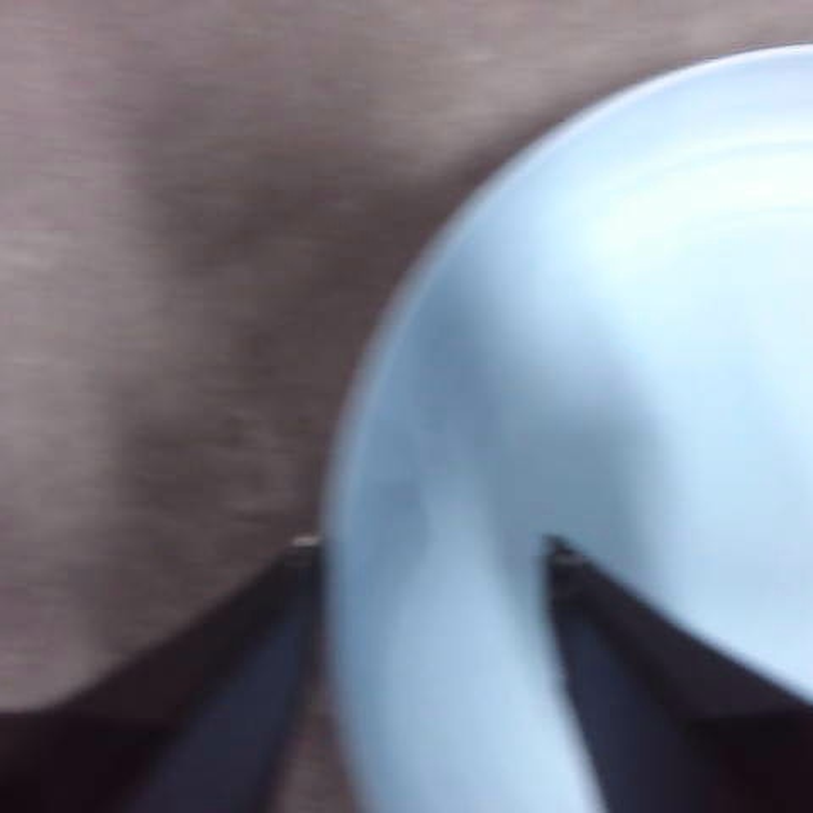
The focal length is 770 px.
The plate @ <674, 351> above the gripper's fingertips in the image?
Yes.
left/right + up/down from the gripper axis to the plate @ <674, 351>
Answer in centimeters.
Shift 5.5 cm right and 2.1 cm up.
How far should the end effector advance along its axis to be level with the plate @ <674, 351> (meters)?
About 0.066 m.
